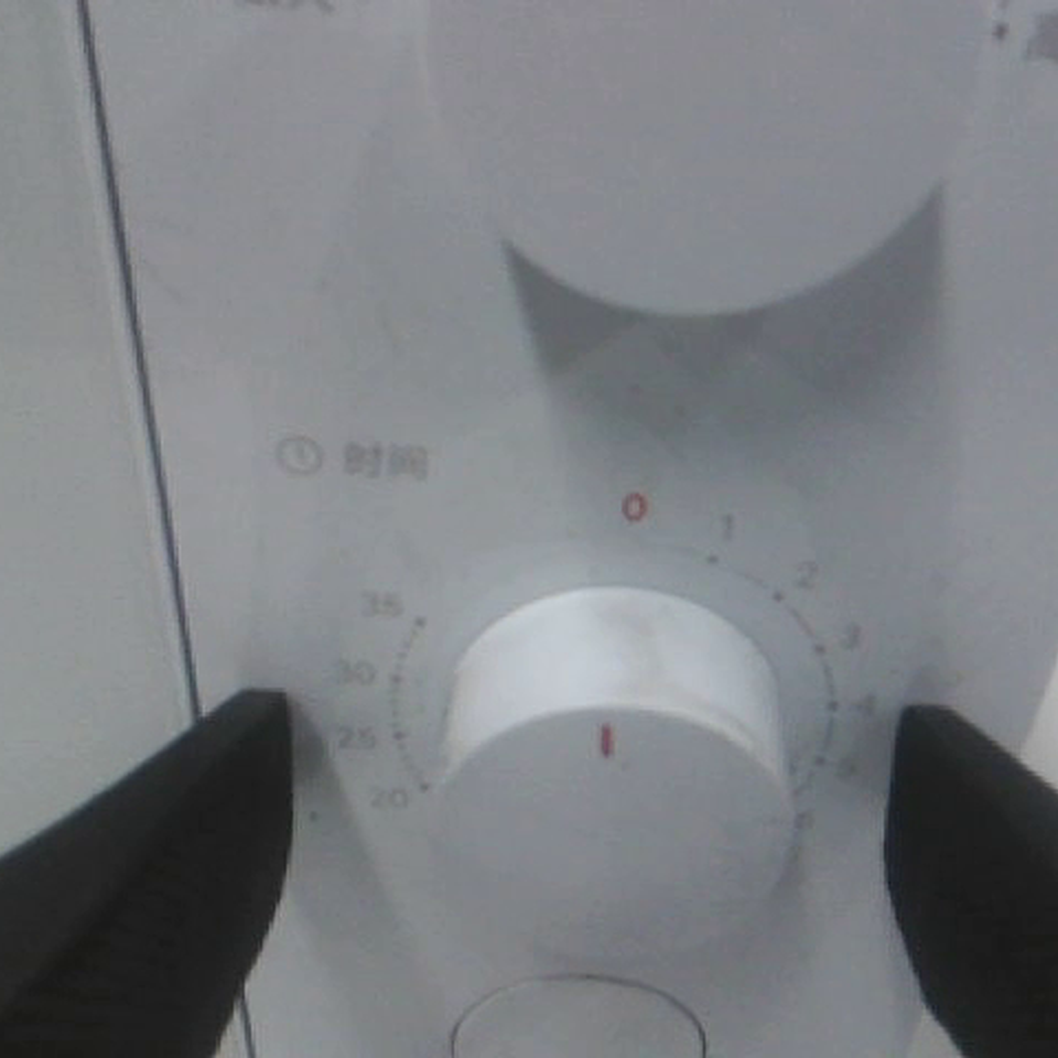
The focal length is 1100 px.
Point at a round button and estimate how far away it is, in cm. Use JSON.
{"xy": [571, 1028], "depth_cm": 15.2}
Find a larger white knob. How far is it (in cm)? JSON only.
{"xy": [691, 155], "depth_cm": 7.6}
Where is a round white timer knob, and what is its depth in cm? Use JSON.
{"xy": [618, 759], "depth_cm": 10.5}
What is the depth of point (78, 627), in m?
0.118
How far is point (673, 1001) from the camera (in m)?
0.149
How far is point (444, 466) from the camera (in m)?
0.106
